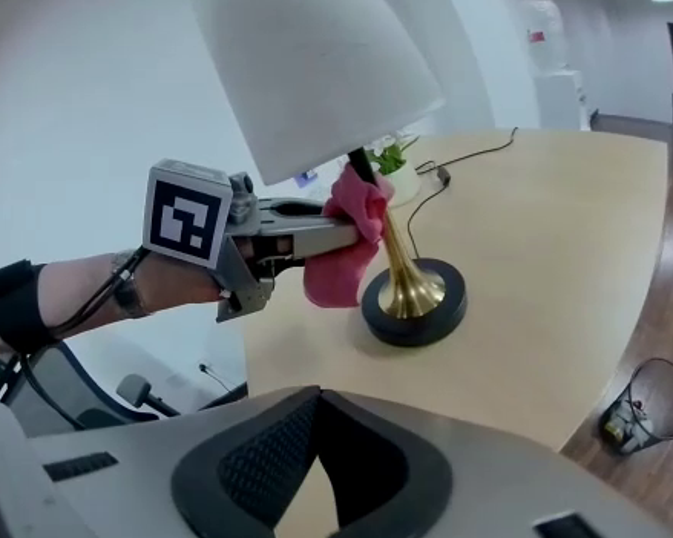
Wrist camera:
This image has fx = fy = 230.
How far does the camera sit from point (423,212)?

roughly 0.462 m

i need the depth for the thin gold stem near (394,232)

roughly 0.233 m

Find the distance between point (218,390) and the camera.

roughly 1.080 m

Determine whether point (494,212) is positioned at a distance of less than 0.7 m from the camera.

yes

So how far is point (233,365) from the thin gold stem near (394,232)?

roughly 1.157 m

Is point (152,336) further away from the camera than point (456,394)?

yes

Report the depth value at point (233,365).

roughly 1.071 m

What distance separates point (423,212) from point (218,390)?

roughly 1.294 m

